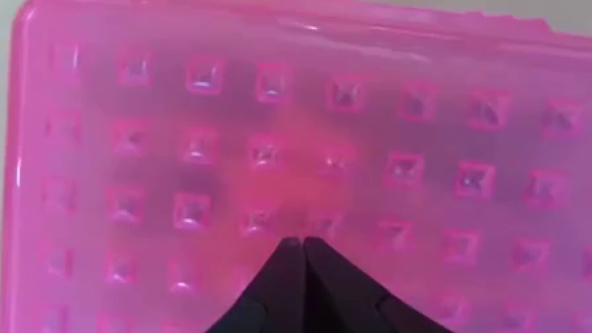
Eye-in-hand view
**What's the range from the camera to point (x=259, y=186)? Answer in cm.**
12.1cm or so.

**Is point (x=457, y=216) less than 5.5cm away from where the picture was taken? (yes/no)**
No

**So how far away from us is the pink lid near (x=286, y=213) in this picture? Answer in cm.**
Estimated at 12.2cm.

**I want to know how far point (x=147, y=44) is from the camera. Answer in cm.**
It's roughly 11.5cm from the lens.

**Between the pink lid near (x=286, y=213) and point (x=473, y=246), what's the distance? Answer in cm.**
~5.5cm

**camera to point (x=58, y=173) distance pls
Answer in cm.**
Its depth is about 11.7cm.

**What's the distance between point (x=350, y=181) and point (x=249, y=132)? Answer in cm.**
Best guess: 3.2cm.

**What's the camera depth reading for point (x=350, y=181)? Answer in cm.**
Estimated at 12.2cm.

